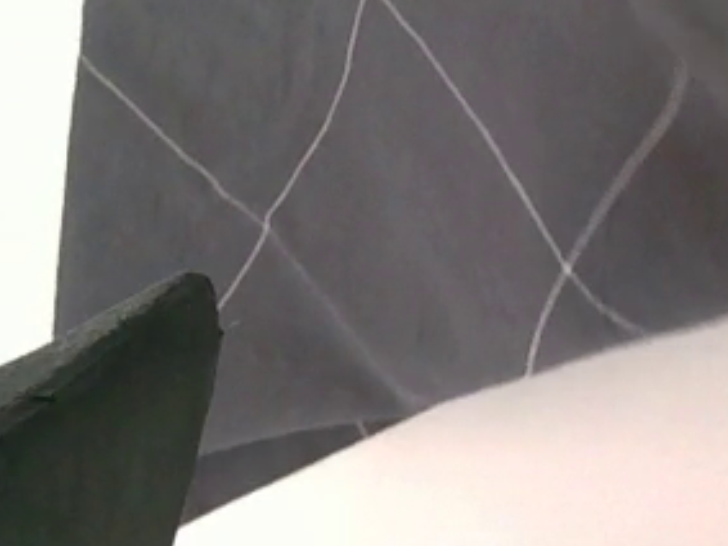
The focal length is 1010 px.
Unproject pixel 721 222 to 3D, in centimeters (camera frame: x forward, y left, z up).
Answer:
(29.8, -11.0, 1.5)

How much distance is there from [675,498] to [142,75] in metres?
0.222

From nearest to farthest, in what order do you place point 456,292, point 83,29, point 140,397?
point 140,397
point 456,292
point 83,29

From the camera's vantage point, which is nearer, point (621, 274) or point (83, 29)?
point (621, 274)

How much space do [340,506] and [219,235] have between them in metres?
0.098

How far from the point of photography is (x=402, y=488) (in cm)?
34.1

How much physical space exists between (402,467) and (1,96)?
0.607ft

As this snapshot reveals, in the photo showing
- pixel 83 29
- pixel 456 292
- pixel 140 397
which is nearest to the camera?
pixel 140 397

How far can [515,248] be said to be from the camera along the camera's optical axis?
1.027 feet

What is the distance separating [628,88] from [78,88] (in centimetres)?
18.5

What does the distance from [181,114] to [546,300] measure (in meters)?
0.134

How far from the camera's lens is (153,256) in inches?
13.74

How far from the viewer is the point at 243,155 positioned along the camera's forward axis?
0.335m

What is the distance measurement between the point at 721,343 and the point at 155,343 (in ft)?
0.743

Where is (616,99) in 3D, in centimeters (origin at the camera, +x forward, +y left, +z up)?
(29.4, -7.6, 5.2)

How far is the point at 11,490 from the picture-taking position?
97 millimetres

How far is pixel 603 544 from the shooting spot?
327mm

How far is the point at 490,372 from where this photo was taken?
0.327 meters

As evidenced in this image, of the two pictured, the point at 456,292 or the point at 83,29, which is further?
the point at 83,29

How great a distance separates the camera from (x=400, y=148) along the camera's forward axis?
1.036 feet

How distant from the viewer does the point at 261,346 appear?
340 millimetres

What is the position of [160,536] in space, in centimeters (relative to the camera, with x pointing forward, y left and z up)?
(13.5, 2.5, -3.3)

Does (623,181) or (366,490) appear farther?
(366,490)
